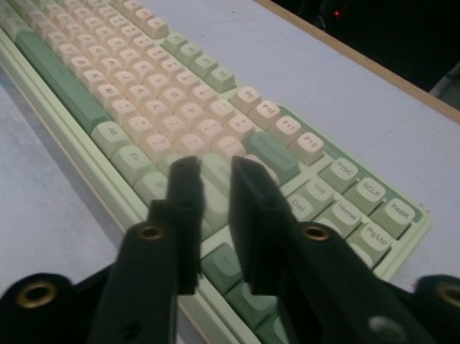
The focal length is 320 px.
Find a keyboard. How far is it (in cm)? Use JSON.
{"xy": [139, 101], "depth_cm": 21.3}
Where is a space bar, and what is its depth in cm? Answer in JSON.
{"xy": [83, 105], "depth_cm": 19.9}
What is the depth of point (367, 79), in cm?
38.5
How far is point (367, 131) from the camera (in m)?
0.305
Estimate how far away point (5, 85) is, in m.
0.239
